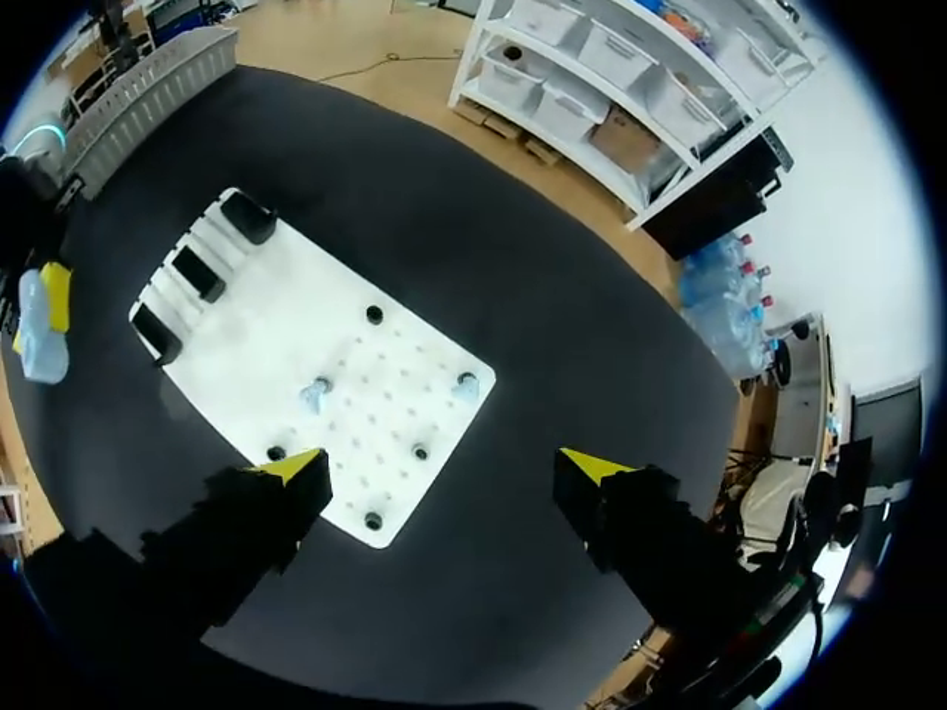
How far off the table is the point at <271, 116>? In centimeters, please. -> around 0.0 centimetres
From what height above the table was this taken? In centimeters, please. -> around 22.1 centimetres
